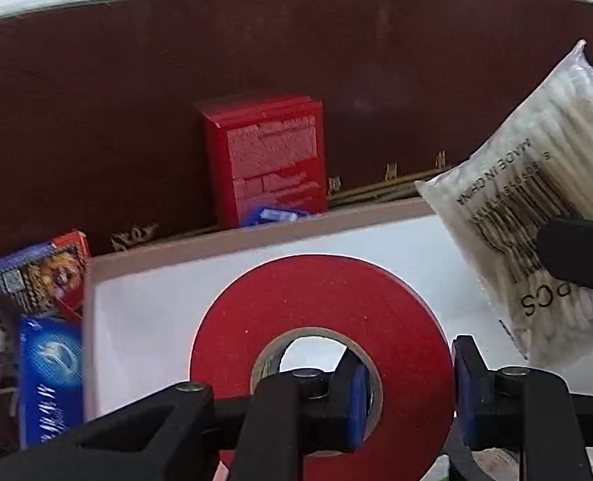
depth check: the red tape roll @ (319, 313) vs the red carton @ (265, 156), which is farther the red carton
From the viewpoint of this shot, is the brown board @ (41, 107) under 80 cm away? yes
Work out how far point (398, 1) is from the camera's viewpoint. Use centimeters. 44.4 cm
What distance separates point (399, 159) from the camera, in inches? 20.7 in
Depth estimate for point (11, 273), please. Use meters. 0.366 m
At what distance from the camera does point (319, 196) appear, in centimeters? 45.1 cm
